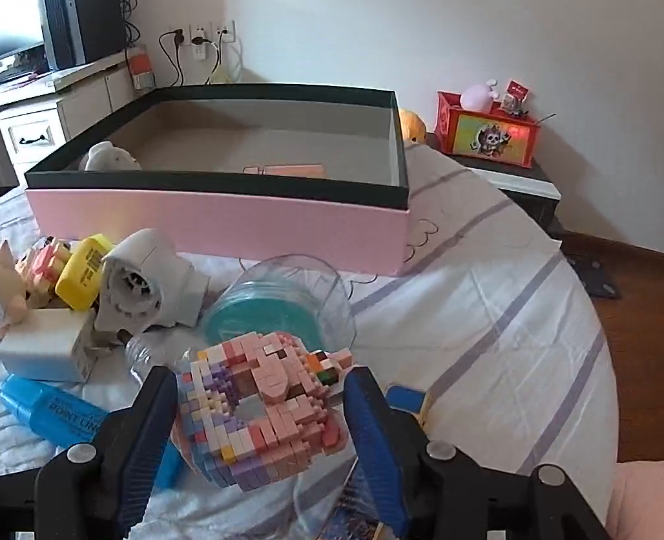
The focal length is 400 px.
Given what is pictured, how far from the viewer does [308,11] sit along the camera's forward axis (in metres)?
1.16

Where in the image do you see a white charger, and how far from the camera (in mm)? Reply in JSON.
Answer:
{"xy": [42, 348], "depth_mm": 155}

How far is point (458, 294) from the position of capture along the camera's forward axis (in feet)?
0.77

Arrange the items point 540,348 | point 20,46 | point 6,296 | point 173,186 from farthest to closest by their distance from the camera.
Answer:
point 20,46, point 173,186, point 540,348, point 6,296

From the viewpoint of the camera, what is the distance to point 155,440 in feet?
0.27

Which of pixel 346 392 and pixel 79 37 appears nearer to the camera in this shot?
pixel 346 392

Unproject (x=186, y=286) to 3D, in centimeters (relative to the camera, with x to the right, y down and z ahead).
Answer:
(-7.4, 0.8, 19.4)

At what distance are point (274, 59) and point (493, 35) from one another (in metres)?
0.80

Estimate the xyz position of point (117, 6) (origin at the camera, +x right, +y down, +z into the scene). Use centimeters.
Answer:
(-71.8, -97.0, 104.7)

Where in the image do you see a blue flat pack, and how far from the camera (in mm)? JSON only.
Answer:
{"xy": [362, 507], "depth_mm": 123}

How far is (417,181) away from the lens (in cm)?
34.6

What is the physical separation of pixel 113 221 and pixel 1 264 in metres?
0.10

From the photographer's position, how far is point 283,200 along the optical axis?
222 mm

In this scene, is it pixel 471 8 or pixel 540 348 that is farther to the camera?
pixel 471 8

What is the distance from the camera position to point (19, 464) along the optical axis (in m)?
0.12

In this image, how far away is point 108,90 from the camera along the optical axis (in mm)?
1079

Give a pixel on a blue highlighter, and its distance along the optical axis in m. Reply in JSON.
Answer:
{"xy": [72, 416], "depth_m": 0.137}

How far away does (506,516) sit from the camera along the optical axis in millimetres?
62

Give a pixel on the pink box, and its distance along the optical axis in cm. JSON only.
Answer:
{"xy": [220, 216], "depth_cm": 23.4}

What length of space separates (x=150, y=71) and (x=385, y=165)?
1.27 metres

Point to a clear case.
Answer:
(285, 316)

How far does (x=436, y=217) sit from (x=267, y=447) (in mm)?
240
